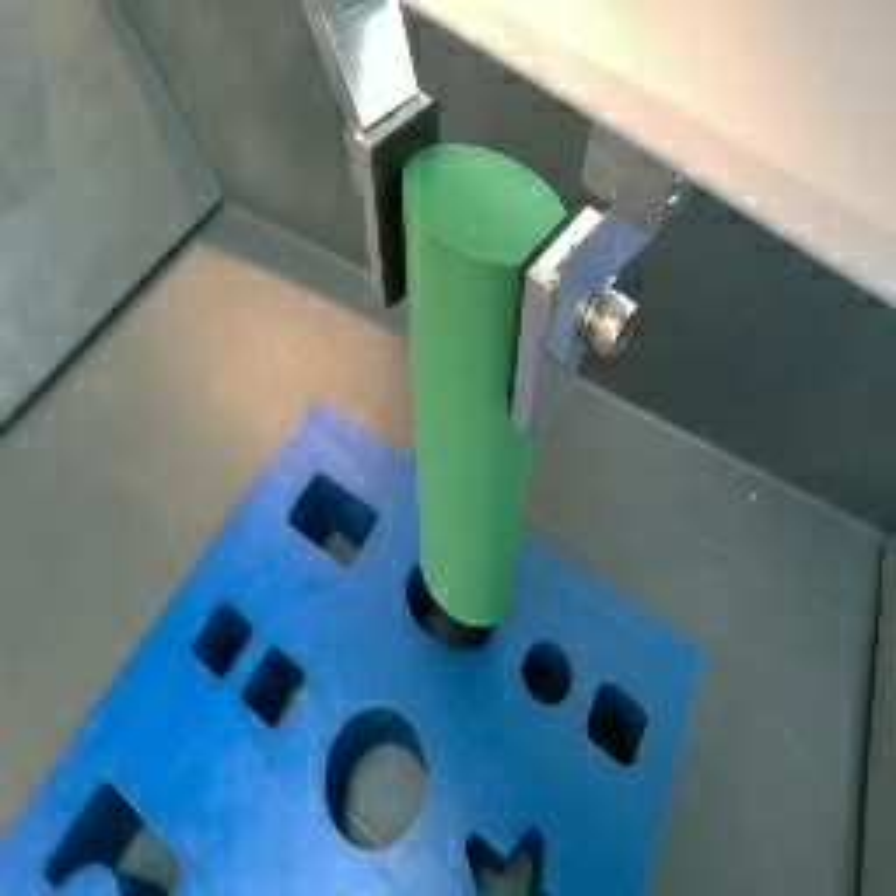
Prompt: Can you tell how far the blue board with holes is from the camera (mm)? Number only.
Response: 257

